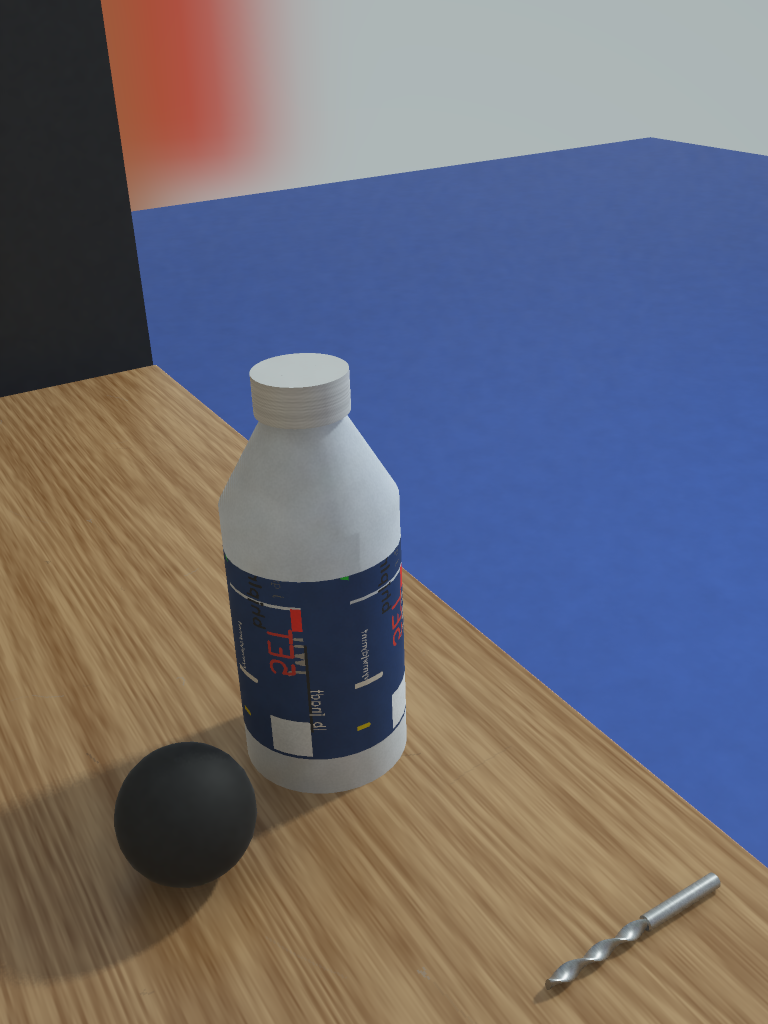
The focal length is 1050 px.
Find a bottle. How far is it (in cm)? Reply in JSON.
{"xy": [315, 584], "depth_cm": 31.7}
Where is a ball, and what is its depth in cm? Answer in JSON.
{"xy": [185, 815], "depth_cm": 29.9}
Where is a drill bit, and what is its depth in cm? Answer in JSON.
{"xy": [637, 928], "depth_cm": 29.8}
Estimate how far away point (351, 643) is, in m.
0.33
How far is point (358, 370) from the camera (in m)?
2.79
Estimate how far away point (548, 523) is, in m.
2.01
